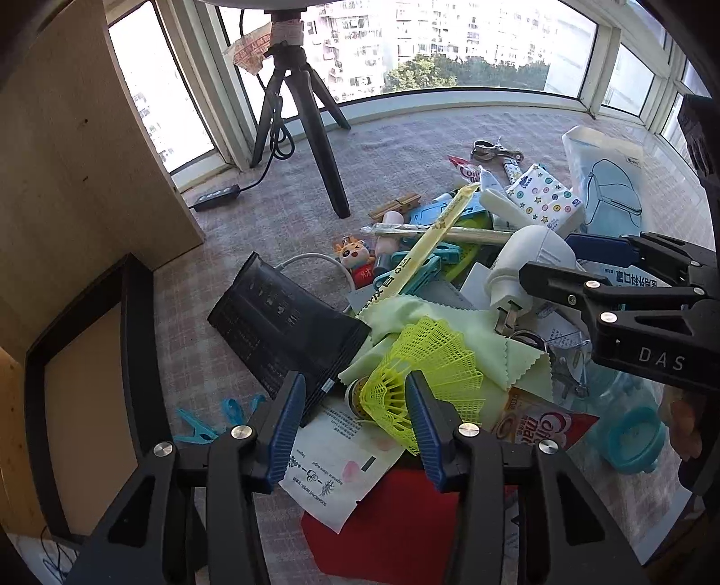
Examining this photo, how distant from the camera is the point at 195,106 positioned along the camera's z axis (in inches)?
10.13

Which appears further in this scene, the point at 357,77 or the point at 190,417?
the point at 357,77

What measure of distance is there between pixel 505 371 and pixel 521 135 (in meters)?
0.43

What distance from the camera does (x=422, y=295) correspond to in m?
0.19

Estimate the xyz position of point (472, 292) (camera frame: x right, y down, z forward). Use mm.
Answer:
(85, -9, 188)

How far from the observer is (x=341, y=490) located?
0.12m

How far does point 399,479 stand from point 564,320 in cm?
16.8

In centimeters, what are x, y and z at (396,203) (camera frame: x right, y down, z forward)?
(4.1, -10.3, 26.6)

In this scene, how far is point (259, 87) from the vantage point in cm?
28.2

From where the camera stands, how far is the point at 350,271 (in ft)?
0.78

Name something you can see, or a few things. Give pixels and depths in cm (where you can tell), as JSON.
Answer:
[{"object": "tripod", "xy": [315, 113], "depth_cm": 21.6}, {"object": "black pouch", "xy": [284, 324], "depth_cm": 19.0}, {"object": "wooden panel", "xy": [68, 158]}, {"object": "yellow shuttlecock", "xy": [420, 364]}, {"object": "black-framed tray", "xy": [86, 387]}, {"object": "pale green cloth", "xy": [481, 336], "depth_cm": 15.1}]

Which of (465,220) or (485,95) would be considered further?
(485,95)

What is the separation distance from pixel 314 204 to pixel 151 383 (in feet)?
0.83

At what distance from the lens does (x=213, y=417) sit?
0.657 feet

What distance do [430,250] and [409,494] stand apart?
0.515 ft

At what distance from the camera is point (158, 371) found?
0.22 meters

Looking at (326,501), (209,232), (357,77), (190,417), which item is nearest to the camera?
(326,501)

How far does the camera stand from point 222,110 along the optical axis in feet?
0.81
